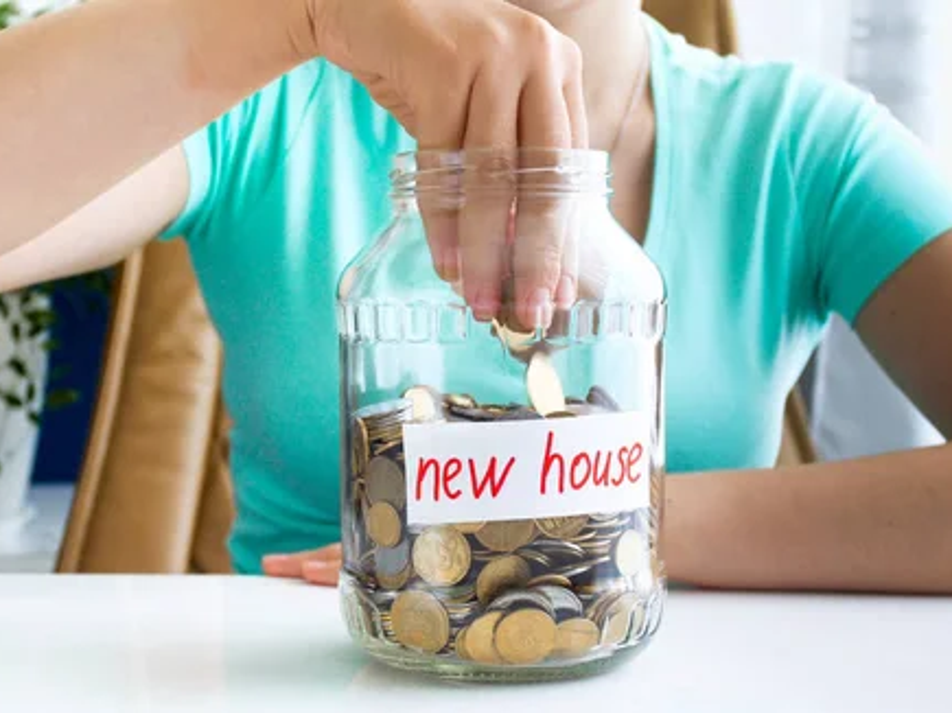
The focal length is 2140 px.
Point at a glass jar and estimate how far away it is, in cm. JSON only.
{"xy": [500, 425], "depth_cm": 71.5}
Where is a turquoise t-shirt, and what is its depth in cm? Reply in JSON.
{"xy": [716, 241], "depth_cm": 109.4}
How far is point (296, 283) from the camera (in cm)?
107.6
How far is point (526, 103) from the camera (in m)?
0.749
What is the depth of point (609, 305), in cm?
76.9
